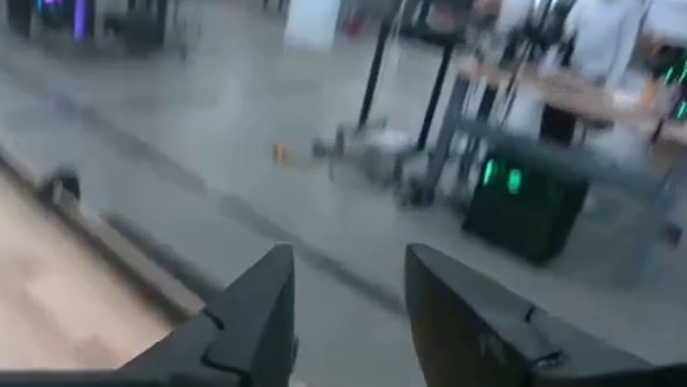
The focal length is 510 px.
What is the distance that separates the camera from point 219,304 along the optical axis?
2.98 inches

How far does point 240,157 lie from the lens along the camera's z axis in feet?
10.34

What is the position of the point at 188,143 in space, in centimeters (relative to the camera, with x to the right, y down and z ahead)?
(-98.5, -31.8, 314.4)

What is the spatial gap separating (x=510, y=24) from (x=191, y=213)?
7.183ft

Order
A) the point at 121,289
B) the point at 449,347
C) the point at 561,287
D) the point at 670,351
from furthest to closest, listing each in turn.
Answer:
the point at 561,287 → the point at 670,351 → the point at 121,289 → the point at 449,347

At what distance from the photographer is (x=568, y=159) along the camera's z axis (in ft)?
8.45

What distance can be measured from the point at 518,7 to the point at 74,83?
3.36 m

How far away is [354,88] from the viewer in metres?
5.21

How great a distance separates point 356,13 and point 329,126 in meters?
2.37

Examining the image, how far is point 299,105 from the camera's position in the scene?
168.96 inches

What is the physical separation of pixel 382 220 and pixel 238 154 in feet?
3.34

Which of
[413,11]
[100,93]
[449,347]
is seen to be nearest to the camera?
[449,347]

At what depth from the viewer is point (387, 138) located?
364.5cm

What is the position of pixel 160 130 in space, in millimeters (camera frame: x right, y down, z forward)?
(-1196, -408, 3213)

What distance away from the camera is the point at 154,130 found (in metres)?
3.19

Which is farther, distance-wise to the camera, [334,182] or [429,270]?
[334,182]

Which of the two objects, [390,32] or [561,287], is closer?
[561,287]

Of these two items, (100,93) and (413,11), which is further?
(100,93)

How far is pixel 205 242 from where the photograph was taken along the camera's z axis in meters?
2.24

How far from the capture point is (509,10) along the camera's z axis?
12.316 feet

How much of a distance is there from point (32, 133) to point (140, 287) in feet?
8.86

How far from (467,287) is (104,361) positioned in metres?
0.51

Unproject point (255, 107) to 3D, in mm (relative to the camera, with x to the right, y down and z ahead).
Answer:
(-708, -692, 4022)
